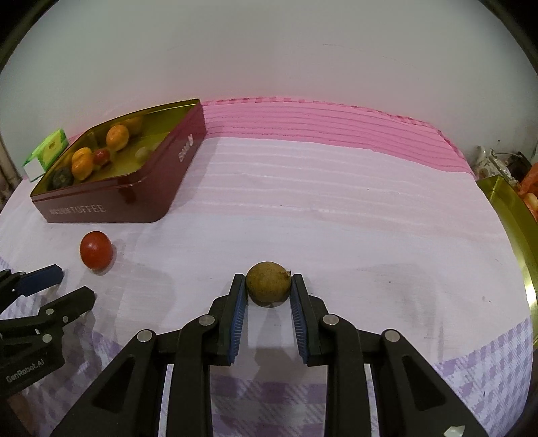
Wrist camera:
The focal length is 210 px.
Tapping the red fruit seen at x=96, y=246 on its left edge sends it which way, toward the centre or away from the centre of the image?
toward the centre
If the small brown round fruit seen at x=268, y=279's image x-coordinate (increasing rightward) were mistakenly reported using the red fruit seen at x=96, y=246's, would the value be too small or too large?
too small
